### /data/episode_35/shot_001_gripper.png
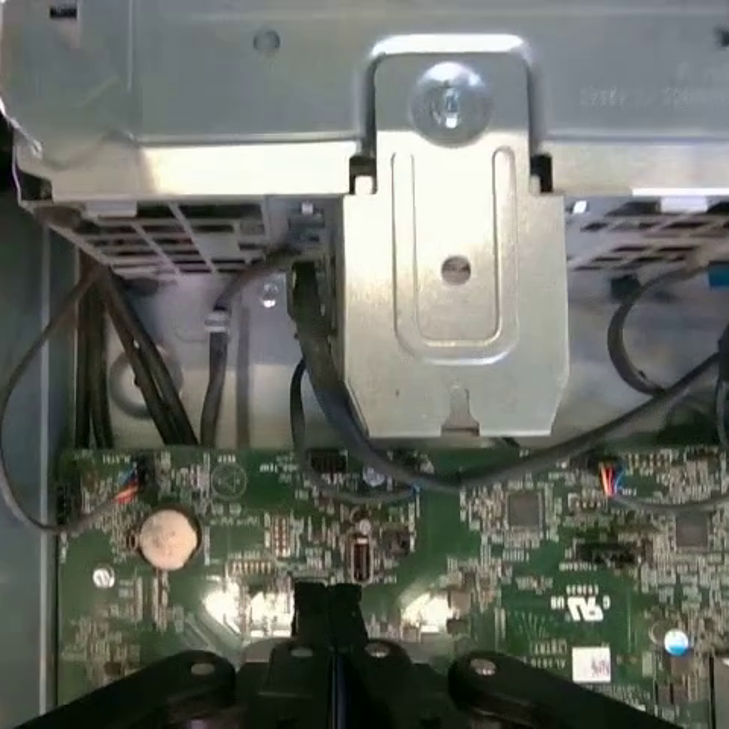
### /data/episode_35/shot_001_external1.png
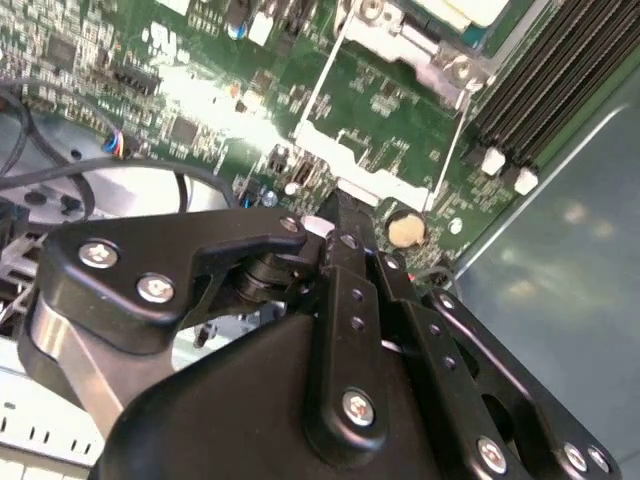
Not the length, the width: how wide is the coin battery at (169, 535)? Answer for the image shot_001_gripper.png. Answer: Roughly 2.1 cm.
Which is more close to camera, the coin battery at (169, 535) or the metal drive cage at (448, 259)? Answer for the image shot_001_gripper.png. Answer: The metal drive cage.
